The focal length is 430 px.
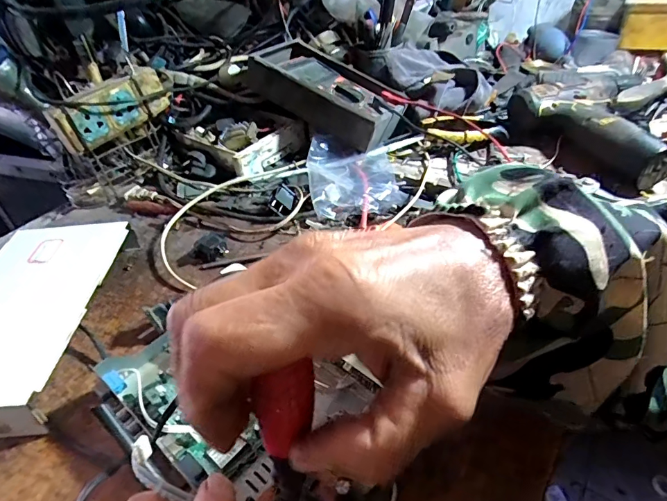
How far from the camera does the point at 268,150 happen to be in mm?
600

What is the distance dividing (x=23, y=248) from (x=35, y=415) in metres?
0.208

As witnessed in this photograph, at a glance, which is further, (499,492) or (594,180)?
(594,180)

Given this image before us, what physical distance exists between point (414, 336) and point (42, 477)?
308mm

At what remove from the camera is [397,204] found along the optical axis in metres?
0.497

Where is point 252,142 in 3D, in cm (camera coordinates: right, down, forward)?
(-11.2, -14.9, 59.0)

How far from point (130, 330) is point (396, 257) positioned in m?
0.334

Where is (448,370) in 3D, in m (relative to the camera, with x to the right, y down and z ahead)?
(0.039, 0.041, 0.146)

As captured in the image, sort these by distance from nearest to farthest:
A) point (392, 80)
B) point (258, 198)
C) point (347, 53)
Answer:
point (258, 198) < point (392, 80) < point (347, 53)

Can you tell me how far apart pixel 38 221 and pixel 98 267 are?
24.2 cm

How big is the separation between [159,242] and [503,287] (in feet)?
1.386

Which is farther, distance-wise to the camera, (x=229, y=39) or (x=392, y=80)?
(x=229, y=39)

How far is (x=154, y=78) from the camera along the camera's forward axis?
0.541 metres

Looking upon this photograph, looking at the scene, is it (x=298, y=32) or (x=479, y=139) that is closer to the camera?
(x=479, y=139)

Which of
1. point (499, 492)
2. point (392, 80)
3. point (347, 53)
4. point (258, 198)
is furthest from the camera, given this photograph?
point (347, 53)

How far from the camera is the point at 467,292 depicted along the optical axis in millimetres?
157

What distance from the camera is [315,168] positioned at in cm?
54.9

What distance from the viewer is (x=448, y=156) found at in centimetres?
55.4

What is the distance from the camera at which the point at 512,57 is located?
794 mm

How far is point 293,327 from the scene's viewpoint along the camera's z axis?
0.412 feet

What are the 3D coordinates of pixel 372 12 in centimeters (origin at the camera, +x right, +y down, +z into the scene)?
(6.8, -41.4, 74.7)

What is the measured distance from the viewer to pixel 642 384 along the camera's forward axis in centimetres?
24.4

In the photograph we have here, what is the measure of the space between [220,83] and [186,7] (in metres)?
0.313
